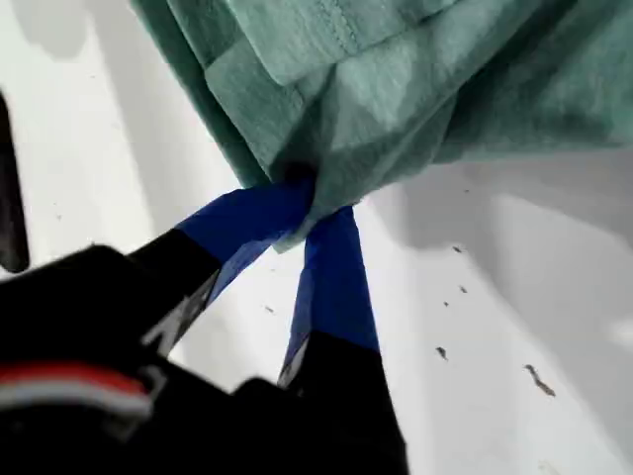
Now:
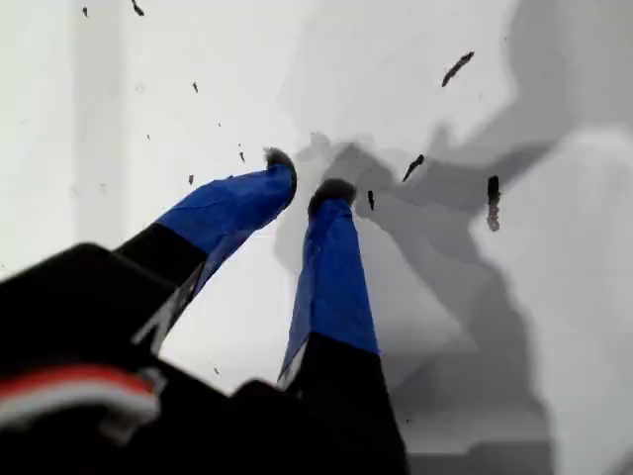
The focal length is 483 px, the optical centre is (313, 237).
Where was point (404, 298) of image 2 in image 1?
out of view
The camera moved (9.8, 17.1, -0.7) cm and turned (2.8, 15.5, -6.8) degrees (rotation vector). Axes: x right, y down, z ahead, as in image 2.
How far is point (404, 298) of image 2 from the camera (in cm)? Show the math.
Same point in image 1: out of view, so can't triangulate
Estimated depth ≈ 16.2 cm
